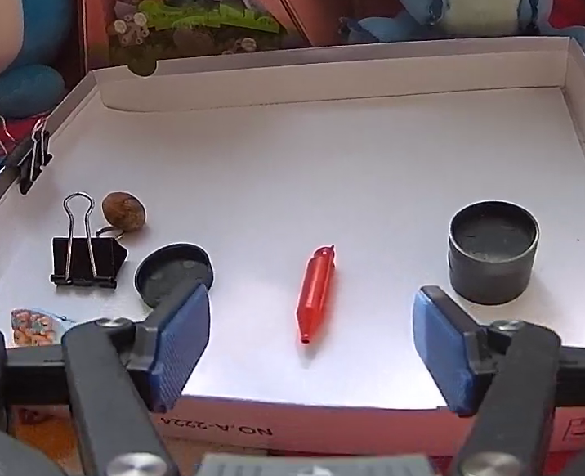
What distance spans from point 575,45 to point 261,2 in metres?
0.189

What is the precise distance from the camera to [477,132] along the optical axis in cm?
30.6

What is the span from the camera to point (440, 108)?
0.327 meters

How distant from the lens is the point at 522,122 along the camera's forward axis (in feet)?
1.001

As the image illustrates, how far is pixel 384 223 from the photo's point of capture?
27.0 centimetres

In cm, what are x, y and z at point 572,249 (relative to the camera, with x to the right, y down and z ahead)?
(11.7, 0.7, 23.7)

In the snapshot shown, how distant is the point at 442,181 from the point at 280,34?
0.154 m

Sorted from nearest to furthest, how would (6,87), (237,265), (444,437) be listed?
(444,437) < (237,265) < (6,87)

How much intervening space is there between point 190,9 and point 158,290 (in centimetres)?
21.1

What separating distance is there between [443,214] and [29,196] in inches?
8.58

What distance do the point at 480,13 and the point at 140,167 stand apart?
8.48 inches

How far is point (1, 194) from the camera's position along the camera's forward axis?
29.7cm

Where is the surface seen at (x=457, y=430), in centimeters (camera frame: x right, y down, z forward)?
(4.8, 5.8, 17.0)

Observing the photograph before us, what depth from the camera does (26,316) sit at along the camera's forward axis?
0.796 feet

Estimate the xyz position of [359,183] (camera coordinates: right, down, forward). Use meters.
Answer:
(0.033, -0.026, 0.294)

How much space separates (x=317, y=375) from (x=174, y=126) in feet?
0.664

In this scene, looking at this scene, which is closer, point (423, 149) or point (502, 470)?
point (502, 470)

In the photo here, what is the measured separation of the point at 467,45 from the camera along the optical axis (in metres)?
0.318

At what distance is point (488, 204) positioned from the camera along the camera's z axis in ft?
0.749

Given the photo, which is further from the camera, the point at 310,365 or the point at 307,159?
the point at 307,159

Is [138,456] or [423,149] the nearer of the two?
[138,456]

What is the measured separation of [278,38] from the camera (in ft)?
1.212

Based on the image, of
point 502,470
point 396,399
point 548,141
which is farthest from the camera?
point 548,141
